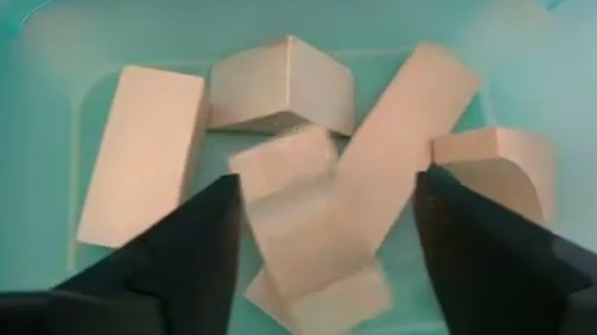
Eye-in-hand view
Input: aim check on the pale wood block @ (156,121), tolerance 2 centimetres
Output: No
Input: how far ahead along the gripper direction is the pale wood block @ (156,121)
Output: The pale wood block @ (156,121) is 2.4 inches ahead.
